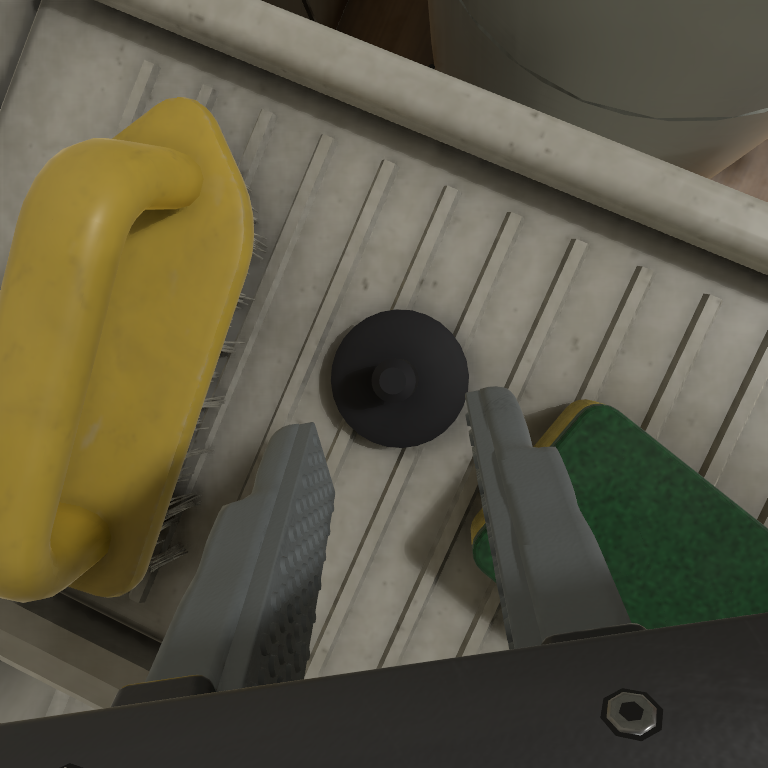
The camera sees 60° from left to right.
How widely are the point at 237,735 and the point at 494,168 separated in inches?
8.23

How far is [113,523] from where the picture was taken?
214 mm

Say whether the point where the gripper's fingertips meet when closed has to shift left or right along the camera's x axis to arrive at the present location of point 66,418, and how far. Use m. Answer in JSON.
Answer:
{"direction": "left", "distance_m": 0.084}

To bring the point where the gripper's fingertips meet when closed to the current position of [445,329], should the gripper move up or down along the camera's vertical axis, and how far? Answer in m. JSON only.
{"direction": "up", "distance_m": 0.032}

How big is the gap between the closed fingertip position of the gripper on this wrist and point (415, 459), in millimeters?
87

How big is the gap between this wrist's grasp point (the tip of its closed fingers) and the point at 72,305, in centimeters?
8.8

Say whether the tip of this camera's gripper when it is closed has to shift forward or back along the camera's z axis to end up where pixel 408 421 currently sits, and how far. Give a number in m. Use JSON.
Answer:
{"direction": "forward", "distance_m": 0.077}

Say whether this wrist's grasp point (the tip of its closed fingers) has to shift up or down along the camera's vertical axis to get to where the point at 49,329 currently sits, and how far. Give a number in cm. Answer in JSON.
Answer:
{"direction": "up", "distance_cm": 2.7}

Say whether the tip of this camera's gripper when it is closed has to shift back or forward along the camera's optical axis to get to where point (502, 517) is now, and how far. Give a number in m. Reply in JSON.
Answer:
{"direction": "back", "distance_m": 0.050}

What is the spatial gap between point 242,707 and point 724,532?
0.177 m

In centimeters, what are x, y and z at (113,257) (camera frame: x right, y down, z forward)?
(-6.9, -3.2, 17.0)

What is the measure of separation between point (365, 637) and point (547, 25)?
0.304m

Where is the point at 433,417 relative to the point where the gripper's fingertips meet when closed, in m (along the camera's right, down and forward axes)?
(0.014, -0.002, 0.076)

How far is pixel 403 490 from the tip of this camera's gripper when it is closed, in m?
0.091

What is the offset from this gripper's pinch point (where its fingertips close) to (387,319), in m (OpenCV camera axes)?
(-0.002, -0.036, 0.077)

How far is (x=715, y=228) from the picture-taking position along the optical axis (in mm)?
207

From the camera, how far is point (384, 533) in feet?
0.790

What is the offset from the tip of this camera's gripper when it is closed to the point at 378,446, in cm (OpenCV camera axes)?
(-0.5, 0.9, 8.8)

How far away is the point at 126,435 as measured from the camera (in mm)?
213

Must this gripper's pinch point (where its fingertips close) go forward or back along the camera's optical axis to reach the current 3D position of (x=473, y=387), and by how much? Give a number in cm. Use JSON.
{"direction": "forward", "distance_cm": 8.4}
